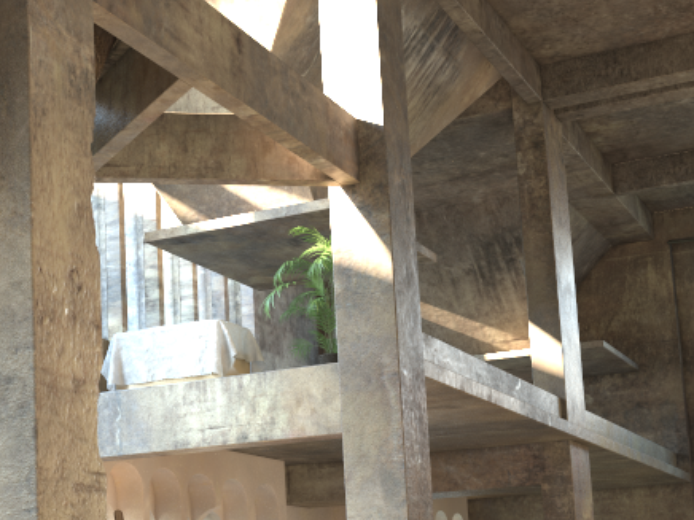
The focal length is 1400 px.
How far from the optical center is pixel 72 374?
6919 millimetres

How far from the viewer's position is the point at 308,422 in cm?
1394

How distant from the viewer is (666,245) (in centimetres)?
2933

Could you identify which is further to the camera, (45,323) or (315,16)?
(315,16)

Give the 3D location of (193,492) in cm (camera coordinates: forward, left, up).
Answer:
(1869, 207, -314)

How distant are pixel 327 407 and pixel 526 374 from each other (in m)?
15.2

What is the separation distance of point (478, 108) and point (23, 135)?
15.1 meters

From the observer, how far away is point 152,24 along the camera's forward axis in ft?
33.6

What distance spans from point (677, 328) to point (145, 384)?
16.0 metres

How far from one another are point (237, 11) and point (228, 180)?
338 centimetres

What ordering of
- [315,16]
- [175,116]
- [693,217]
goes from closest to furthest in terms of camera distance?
[175,116] < [315,16] < [693,217]

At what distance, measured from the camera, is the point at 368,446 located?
13226mm

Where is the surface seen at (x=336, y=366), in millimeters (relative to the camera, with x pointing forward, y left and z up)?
(13943, 105, -1060)

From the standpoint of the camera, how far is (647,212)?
29.1 metres

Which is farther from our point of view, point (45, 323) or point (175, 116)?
point (175, 116)

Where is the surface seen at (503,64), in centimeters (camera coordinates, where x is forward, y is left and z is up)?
(1966, -208, 261)

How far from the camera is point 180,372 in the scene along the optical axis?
50.4ft

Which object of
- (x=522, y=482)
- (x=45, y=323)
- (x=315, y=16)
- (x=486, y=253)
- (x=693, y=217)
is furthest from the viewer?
(x=693, y=217)

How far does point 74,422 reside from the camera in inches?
270

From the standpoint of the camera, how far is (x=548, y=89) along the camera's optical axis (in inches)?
833

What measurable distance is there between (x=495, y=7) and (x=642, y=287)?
457 inches

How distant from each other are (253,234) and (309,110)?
14.6ft

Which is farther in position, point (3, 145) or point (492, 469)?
point (492, 469)
